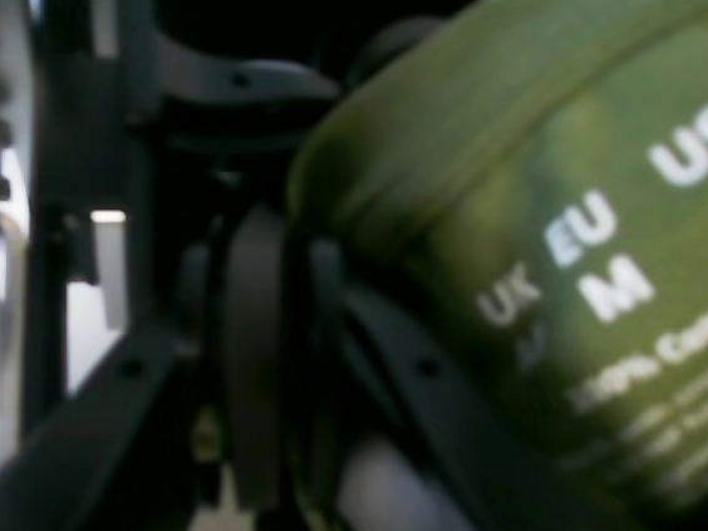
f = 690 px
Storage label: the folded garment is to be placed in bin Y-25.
Question: Estimate how far from the lens the spot at (633, 265) is.
Answer: From where the picture was taken, the spot at (633, 265) is about 0.100 metres away.

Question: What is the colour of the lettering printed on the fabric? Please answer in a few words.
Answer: White

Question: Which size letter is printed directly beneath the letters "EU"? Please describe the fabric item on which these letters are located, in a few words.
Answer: On the green fabric

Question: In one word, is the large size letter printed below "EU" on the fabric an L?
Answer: M

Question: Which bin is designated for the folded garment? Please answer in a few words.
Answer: Bin Y-25

